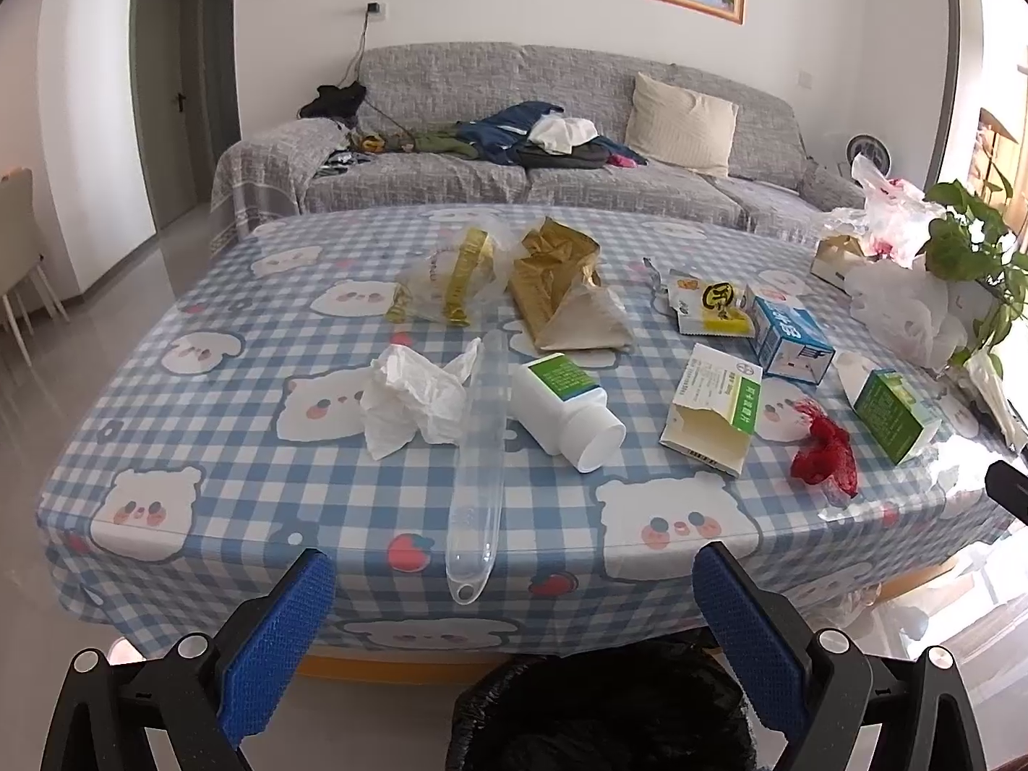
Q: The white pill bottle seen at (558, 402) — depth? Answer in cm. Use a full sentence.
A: The white pill bottle seen at (558, 402) has a depth from the camera of 24.5cm.
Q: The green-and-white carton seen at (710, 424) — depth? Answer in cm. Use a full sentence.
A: The green-and-white carton seen at (710, 424) has a depth from the camera of 27.1cm.
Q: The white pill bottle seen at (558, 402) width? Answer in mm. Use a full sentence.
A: The white pill bottle seen at (558, 402) measures 49mm across.
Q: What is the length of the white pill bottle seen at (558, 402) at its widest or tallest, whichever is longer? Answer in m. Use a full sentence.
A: A ruler laid along the white pill bottle seen at (558, 402) would read about 0.075m.
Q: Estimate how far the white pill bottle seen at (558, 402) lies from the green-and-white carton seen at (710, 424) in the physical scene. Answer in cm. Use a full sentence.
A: Measured point to point, the green-and-white carton seen at (710, 424) and the white pill bottle seen at (558, 402) are 10.8cm apart.
